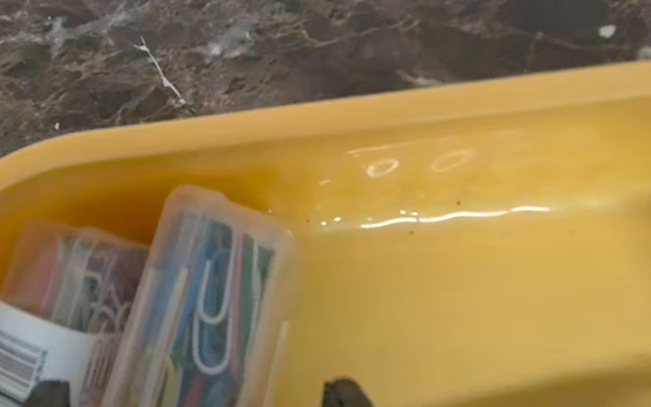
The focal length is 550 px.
Estimate the camera's range to the clip box near (202, 333). [centimetres] Round it. Answer in JSON.

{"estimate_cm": 11}

In this picture, how far from the camera is the storage box near (476, 291) (centimetres)? Round it. Answer in JSON.

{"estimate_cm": 16}

what depth is point (342, 34) at
[centimetres] Round it. Answer in JSON.

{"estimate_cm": 17}

the depth at point (467, 310) (centimetres)? Round it. Answer in JSON.

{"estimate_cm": 16}

What distance is point (65, 360) from the camera at (centimetres)? Round it. Answer in JSON.

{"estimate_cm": 10}

